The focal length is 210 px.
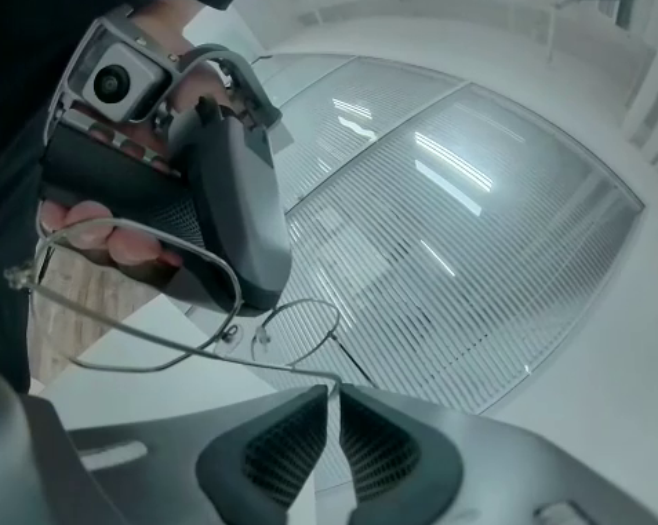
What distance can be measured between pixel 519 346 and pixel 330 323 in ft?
2.206

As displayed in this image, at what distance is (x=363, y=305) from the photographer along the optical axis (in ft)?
2.515

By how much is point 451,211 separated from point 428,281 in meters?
0.308

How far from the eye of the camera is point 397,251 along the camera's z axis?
78.5 centimetres

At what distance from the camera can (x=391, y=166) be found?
0.948 meters

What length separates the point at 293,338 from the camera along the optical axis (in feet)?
2.750

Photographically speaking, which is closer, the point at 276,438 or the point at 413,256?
the point at 276,438

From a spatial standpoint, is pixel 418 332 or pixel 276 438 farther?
pixel 418 332

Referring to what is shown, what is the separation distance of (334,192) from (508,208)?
2.536ft

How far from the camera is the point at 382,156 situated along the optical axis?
989 mm

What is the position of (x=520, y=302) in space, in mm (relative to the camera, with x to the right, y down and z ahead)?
(631, 119, 531)

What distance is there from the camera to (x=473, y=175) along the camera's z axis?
757mm

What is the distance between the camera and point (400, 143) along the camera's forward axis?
3.199ft

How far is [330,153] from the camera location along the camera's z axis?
1156 millimetres

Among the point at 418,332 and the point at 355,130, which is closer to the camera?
the point at 418,332

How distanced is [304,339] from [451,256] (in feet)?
2.150

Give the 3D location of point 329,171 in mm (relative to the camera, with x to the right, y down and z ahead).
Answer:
(-1, -497, 1101)
